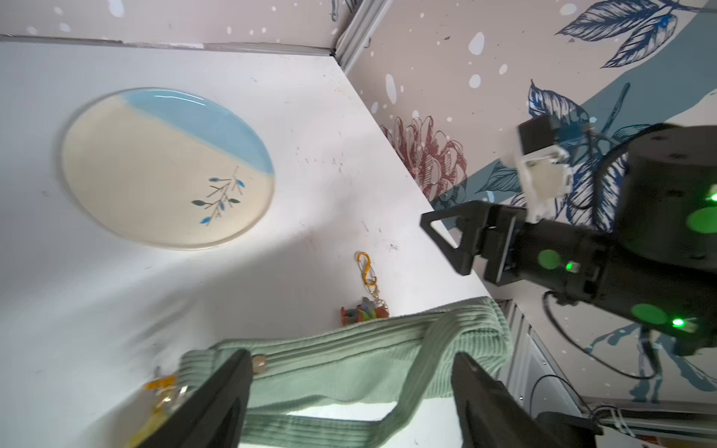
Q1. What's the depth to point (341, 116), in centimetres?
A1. 54.1 cm

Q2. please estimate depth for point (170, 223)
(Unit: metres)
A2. 0.274 m

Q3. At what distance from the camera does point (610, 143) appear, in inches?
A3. 16.8 in

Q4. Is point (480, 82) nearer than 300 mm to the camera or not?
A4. no

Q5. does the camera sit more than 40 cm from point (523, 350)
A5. yes

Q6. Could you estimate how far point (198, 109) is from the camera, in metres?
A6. 0.343 m

